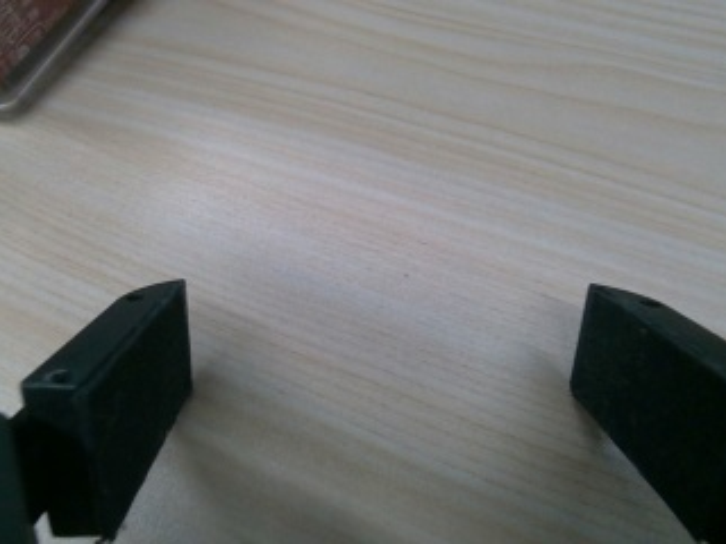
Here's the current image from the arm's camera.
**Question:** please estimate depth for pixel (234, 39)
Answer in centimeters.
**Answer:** 15.3 centimeters.

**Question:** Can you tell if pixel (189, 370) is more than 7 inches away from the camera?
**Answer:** No.

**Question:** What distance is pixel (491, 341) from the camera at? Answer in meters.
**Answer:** 0.108 meters.

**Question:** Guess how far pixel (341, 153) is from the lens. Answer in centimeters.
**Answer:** 13.2 centimeters.

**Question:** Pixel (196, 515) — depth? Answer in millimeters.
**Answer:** 88 millimeters.

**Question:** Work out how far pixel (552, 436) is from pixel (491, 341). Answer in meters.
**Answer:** 0.022 meters.

